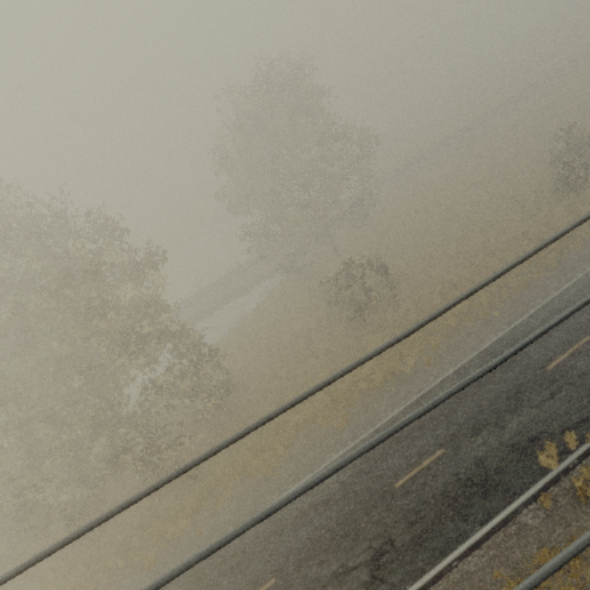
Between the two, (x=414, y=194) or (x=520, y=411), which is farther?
(x=414, y=194)

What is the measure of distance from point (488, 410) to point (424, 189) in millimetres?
29438

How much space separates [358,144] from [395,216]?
323 inches

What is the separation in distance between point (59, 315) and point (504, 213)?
25390 millimetres

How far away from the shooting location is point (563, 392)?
16.9 m

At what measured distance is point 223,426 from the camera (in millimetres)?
28095

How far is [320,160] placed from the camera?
3499 centimetres

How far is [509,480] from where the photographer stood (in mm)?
15082

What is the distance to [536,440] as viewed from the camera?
15.8 m

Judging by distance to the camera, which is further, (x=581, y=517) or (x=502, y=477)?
(x=502, y=477)

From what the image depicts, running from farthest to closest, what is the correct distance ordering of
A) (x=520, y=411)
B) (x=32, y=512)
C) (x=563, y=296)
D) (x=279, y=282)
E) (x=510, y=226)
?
(x=279, y=282), (x=510, y=226), (x=32, y=512), (x=563, y=296), (x=520, y=411)

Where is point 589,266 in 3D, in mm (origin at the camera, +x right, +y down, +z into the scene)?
(14011, -1382, 23033)

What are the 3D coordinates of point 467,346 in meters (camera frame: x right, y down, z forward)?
(8.02, 2.36, 22.63)

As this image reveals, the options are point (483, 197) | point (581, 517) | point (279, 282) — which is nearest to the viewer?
point (581, 517)

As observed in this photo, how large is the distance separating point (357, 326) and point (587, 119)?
85.8 ft

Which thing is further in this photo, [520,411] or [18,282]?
[18,282]

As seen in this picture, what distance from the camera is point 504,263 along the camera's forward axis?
26.3 m
